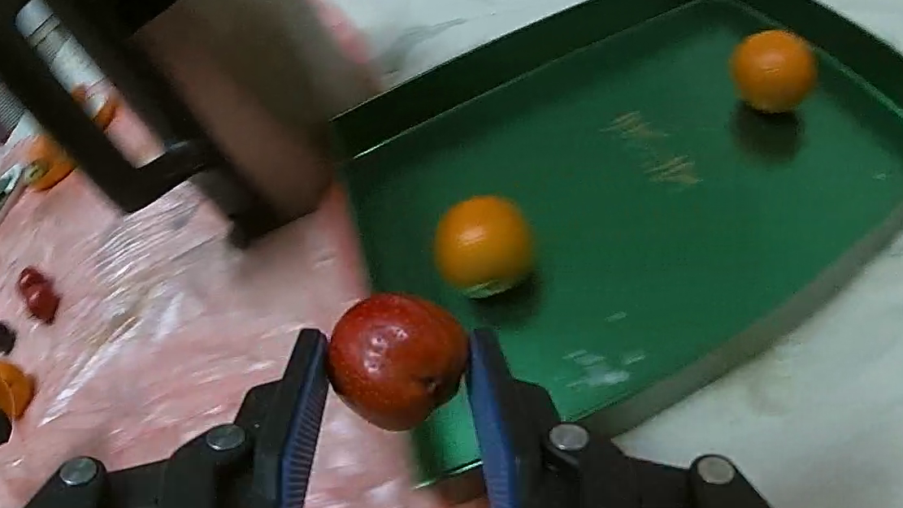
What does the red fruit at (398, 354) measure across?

Approx. 0.031 metres

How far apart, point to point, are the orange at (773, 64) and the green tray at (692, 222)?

Approx. 0.091 metres

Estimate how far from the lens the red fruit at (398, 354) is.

Approx. 0.104 metres

